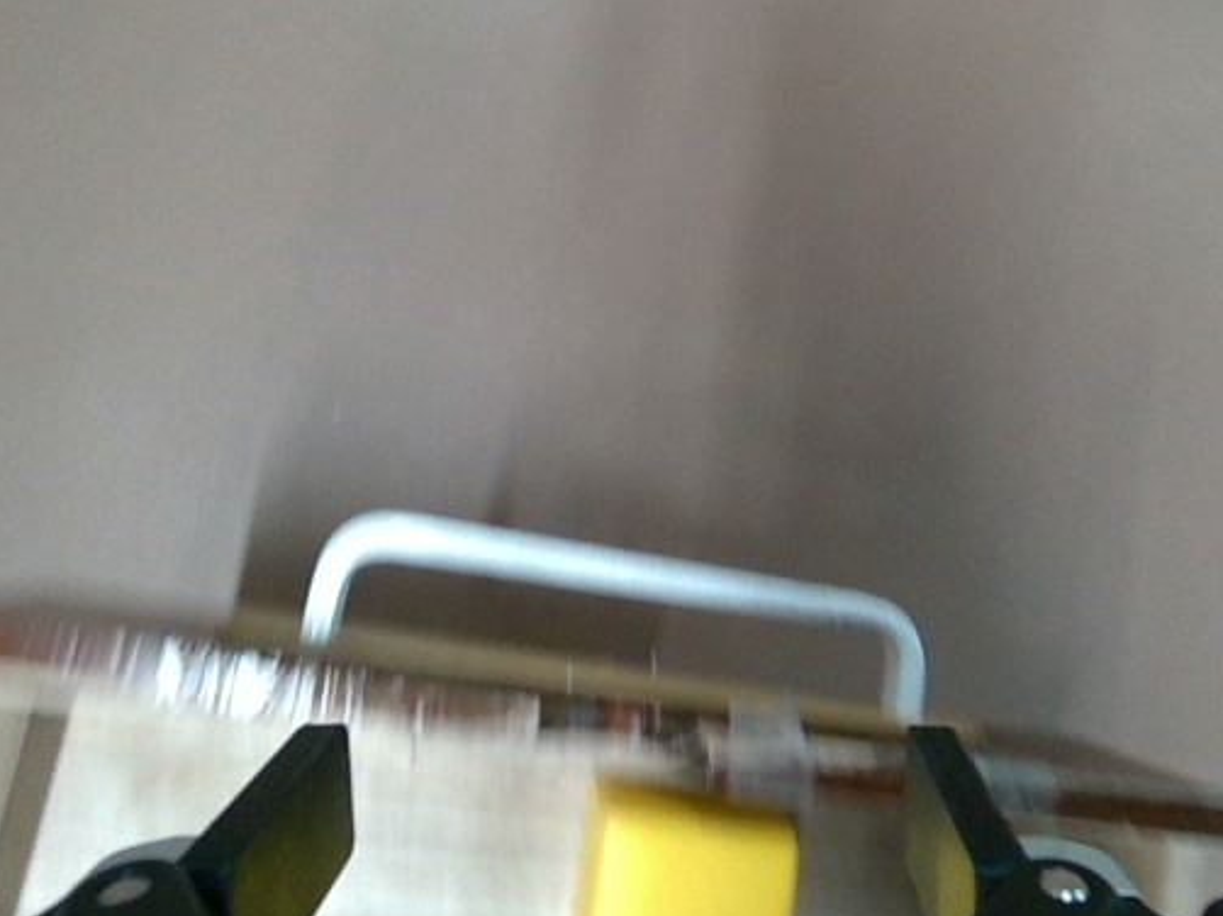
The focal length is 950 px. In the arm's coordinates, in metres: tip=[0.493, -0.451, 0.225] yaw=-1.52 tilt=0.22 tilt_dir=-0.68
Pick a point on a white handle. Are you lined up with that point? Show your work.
White handle: pixel (376, 539)
Going straight down, the gripper lands at: (583, 586)
Offset right in the image ≈ -0.072 m
Offset up in the image ≈ 0.028 m
Image right, in the arm's axes = (cos(yaw), sin(yaw)) = (cos(-1.52), sin(-1.52)) = (0.051, -0.999)
Image up, in the arm's axes = (-sin(yaw), cos(yaw)) = (0.999, 0.051)
Move = offset right × image right + offset up × image up = -0.072 × (0.051, -0.999) + 0.028 × (0.999, 0.051) = (0.024, 0.073) m
Target = tip + move = (0.493, -0.451) + (0.024, 0.073) = (0.517, -0.378) m
Distance to move = √(0.024² + 0.073²) = 0.077 m
Lined up (within 0.02 m)? 0.077 ≥ 0.02, so no
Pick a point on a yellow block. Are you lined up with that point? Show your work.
Yellow block: pixel (690, 875)
Going straight down, the gripper lands at: (583, 586)
Offset right in the image ≈ 0.022 m
Offset up in the image ≈ -0.057 m
Image right, in the arm's axes = (cos(yaw), sin(yaw)) = (cos(-1.52), sin(-1.52)) = (0.051, -0.999)
Image up, in the arm's axes = (-sin(yaw), cos(yaw)) = (0.999, 0.051)
Move = offset right × image right + offset up × image up = 0.022 × (0.051, -0.999) + (-0.057) × (0.999, 0.051) = (-0.056, -0.025) m
Target = tip + move = (0.493, -0.451) + (-0.056, -0.025) = (0.437, -0.476) m
Distance to move = √((-0.056)² + (-0.025)²) = 0.061 m
Lined up (within 0.02 m)? 0.061 ≥ 0.02, so no
